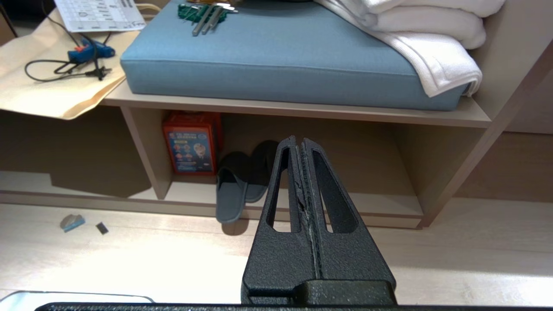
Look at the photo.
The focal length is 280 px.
Estimate the camera's range to the slippers located at (235, 190). 85.7 cm
Could you figure out which of the point at (241, 149) and the point at (288, 65) is farther away? The point at (241, 149)
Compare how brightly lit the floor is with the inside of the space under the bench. The floor is brightly lit, while the space under the bench is in shadow.
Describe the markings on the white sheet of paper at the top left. Printed dark text
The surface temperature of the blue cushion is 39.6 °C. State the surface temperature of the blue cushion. The surface temperature of the blue cushion is 39.6 °C.
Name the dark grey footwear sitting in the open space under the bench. It is a pair of slippers.
Find the distance between the point at (478, 172) and the camera. 107.0 cm
Check whether the distance from the camera to the point at (238, 18) exceeds 30 cm. Yep
